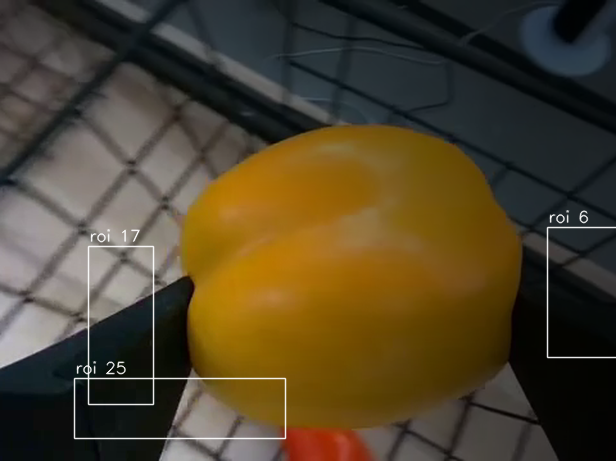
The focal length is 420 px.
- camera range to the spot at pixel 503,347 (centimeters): 9
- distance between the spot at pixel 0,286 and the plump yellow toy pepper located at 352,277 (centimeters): 24
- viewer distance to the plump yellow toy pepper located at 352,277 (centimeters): 8
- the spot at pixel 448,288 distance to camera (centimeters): 8
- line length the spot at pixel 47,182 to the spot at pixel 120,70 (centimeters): 9
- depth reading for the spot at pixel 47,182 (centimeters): 26
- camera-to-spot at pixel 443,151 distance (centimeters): 10
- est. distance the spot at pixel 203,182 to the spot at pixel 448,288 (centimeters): 20
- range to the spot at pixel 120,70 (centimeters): 29
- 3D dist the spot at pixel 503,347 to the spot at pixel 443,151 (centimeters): 5
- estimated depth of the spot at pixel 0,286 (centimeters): 23
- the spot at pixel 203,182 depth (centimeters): 26
